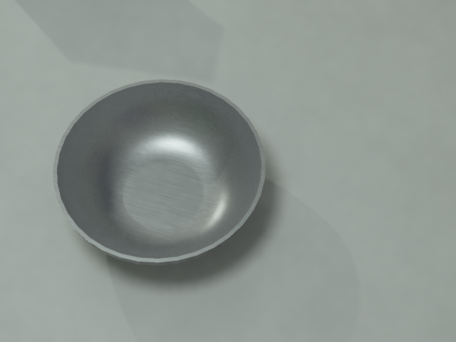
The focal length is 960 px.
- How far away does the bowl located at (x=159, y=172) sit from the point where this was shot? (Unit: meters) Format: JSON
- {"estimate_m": 0.773}
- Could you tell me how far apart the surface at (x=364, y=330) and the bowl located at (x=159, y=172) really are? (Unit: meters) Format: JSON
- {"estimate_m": 0.205}
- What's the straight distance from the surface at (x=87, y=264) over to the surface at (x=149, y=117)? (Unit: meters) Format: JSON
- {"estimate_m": 0.131}
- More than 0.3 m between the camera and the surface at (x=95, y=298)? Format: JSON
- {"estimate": true}
